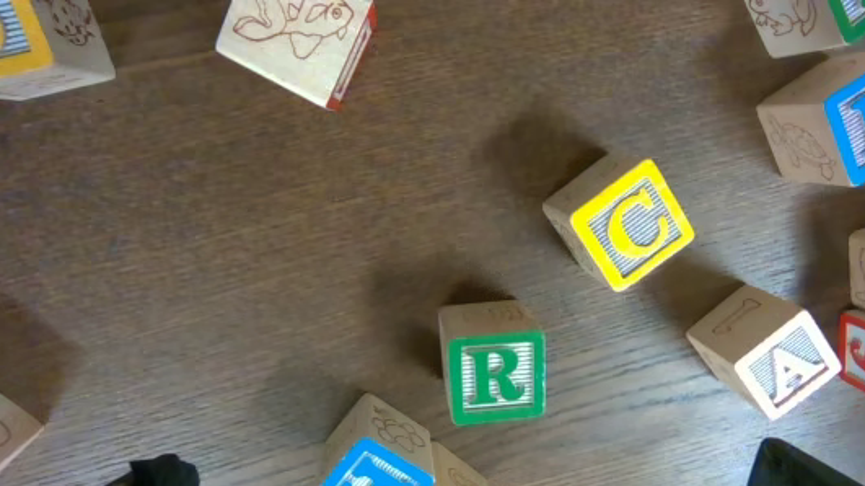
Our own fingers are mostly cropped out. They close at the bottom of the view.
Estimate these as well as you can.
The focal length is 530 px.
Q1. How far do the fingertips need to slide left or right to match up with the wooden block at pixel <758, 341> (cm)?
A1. It's 10.1 centimeters right.

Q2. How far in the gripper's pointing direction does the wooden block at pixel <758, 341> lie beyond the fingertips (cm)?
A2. Roughly 7.9 centimeters.

